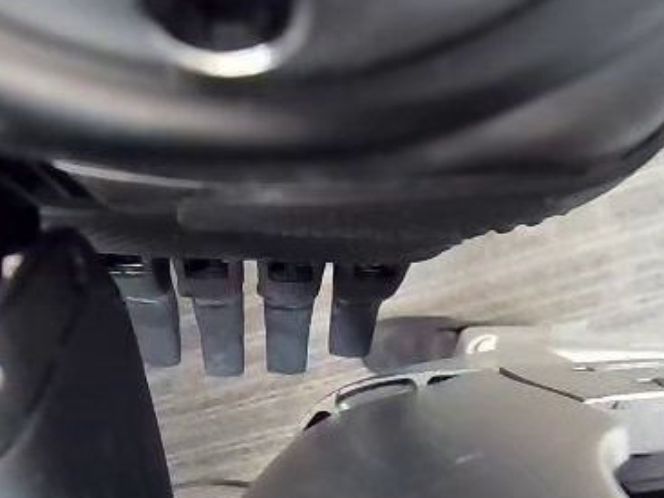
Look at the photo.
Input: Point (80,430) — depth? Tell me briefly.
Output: From where the picture was taken, point (80,430) is about 2.3 inches away.
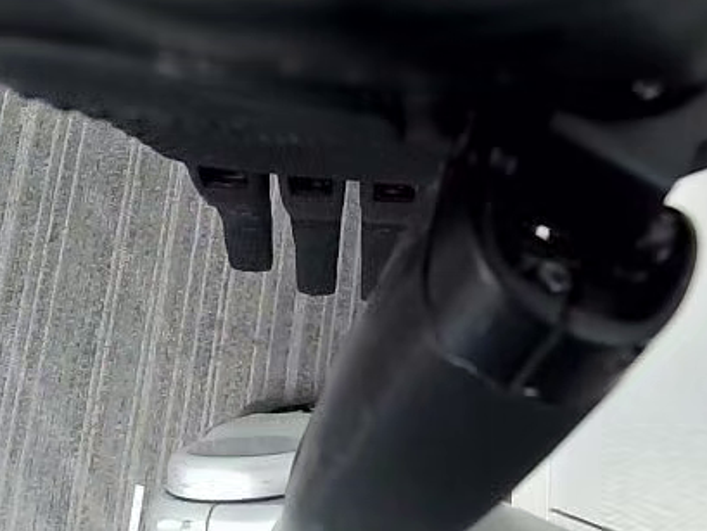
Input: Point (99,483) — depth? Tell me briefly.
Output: From where the picture was taken, point (99,483) is about 21.4 inches away.
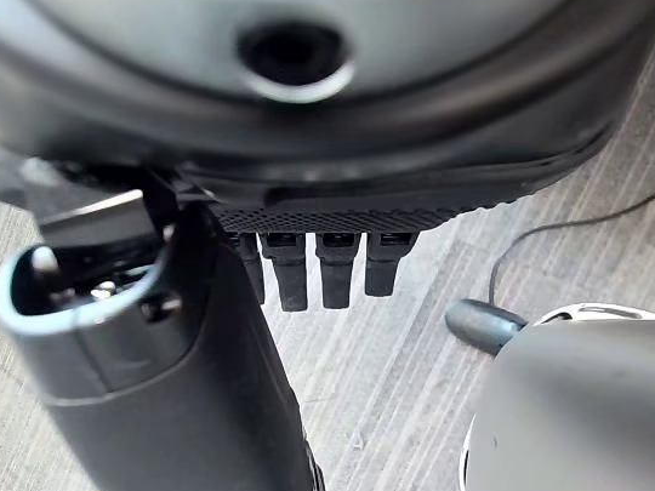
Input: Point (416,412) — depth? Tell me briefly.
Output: From where the picture was taken, point (416,412) is about 23.0 inches away.
